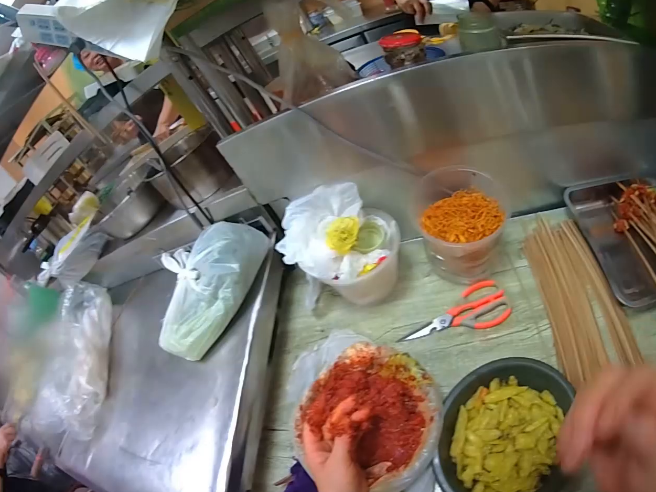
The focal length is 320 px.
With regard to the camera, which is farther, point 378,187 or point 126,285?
point 126,285

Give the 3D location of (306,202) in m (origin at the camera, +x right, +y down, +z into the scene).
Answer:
(-0.035, -0.073, 0.539)

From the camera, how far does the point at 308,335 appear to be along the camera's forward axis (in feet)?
1.987

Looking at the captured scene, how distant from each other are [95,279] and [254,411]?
74.1 centimetres

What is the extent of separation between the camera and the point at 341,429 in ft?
1.100

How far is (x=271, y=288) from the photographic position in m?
0.624

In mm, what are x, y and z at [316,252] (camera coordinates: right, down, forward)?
(-19, 10, 538)

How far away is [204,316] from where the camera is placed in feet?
1.671

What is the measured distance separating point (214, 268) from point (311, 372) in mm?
240

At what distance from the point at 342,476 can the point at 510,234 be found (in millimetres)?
535

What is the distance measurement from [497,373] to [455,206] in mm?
283

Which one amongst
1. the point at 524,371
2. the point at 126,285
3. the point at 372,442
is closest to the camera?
the point at 524,371

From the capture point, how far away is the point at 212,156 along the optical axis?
0.617 meters

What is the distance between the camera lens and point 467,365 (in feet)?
1.478

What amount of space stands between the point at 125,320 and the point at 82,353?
244mm

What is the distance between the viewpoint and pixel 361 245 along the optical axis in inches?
23.77

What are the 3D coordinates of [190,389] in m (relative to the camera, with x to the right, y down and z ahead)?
(-0.230, 0.239, 0.470)

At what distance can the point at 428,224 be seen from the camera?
53.4cm

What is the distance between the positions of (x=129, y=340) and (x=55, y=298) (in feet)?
1.315

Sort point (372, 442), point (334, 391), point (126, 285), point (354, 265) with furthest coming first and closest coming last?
point (126, 285)
point (354, 265)
point (334, 391)
point (372, 442)

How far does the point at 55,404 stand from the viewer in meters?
0.440

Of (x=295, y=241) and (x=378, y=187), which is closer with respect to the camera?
(x=295, y=241)

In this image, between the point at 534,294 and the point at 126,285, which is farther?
the point at 126,285
